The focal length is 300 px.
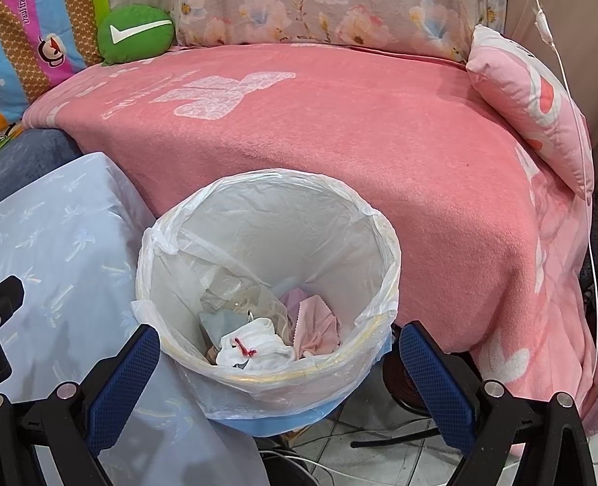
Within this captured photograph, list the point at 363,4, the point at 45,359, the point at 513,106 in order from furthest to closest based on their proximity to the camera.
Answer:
the point at 363,4 > the point at 513,106 > the point at 45,359

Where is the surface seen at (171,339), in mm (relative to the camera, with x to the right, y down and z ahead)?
(-96, 73, 202)

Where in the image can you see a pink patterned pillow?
(532, 106)

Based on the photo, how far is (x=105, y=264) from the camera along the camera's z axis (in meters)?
0.27

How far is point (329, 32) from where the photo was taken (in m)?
0.78

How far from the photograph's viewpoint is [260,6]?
771 mm

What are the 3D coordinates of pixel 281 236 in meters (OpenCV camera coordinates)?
(-0.023, -0.008, 0.400)

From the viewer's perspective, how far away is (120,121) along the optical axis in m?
0.46

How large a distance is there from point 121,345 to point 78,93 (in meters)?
0.92

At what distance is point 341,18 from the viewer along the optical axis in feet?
2.36

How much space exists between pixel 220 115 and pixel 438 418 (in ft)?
1.49

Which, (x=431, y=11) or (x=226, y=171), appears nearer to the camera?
(x=226, y=171)

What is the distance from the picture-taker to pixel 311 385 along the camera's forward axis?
0.20 m

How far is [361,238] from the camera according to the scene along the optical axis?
1.045 ft

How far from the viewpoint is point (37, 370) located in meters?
0.17

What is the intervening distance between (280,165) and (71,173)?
0.39 metres

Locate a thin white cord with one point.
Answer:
[589,223]

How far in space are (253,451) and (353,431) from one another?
721mm

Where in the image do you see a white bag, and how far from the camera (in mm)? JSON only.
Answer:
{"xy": [379, 231], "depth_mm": 283}

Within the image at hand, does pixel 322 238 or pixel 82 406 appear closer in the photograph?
pixel 82 406
